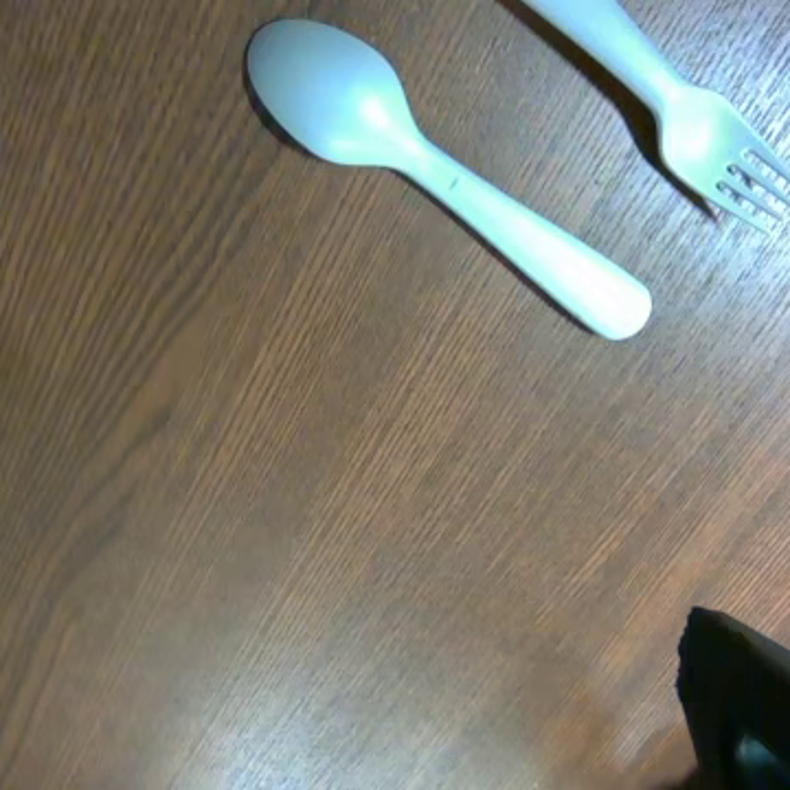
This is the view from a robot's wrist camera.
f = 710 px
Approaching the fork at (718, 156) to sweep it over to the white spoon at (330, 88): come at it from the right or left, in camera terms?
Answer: right
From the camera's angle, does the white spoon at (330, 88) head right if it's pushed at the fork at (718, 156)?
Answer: yes
